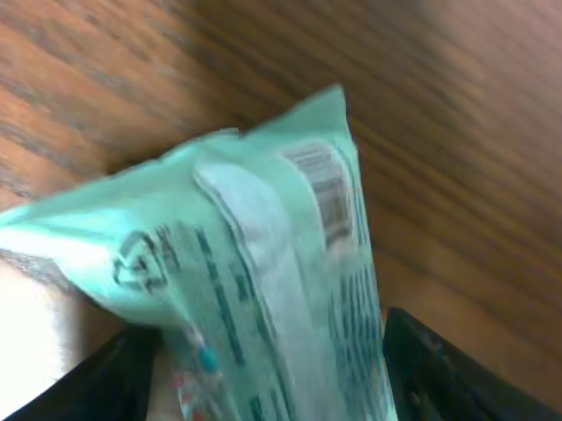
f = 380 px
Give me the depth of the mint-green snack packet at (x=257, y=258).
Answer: 2.7 inches
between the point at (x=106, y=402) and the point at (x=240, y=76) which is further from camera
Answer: the point at (x=240, y=76)
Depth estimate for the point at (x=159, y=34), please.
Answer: 3.7 inches
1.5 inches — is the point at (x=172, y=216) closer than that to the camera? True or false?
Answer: false
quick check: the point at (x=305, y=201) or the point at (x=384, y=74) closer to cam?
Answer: the point at (x=305, y=201)
